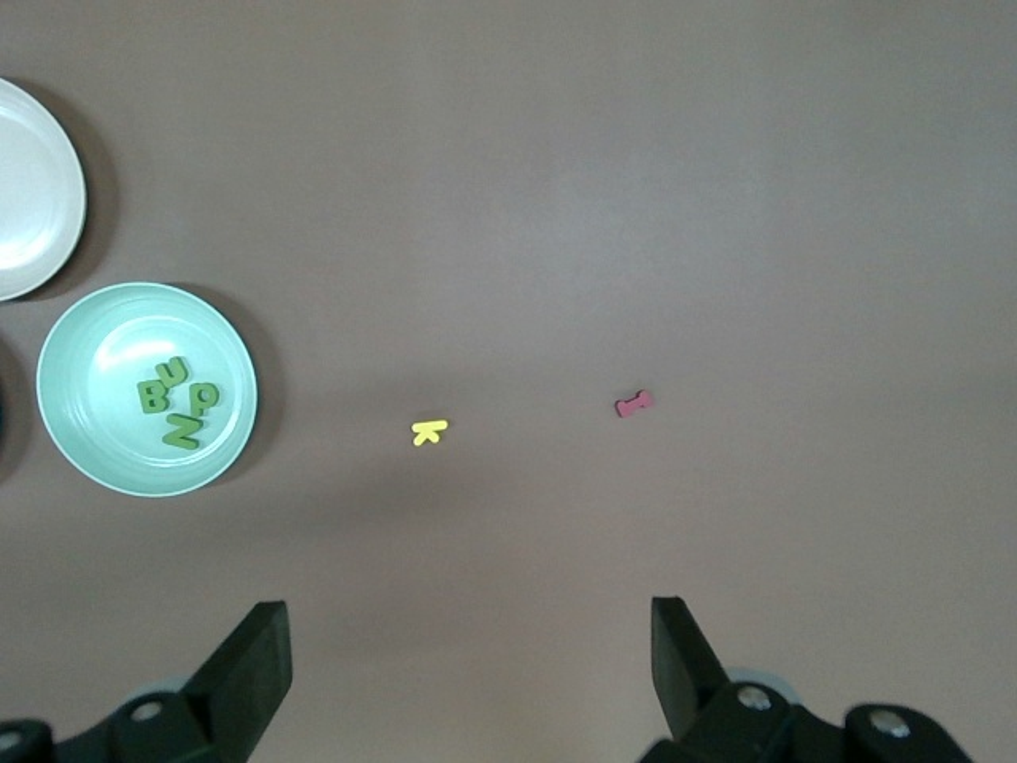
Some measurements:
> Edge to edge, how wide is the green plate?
Roughly 0.196 metres
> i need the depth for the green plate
Roughly 0.577 metres
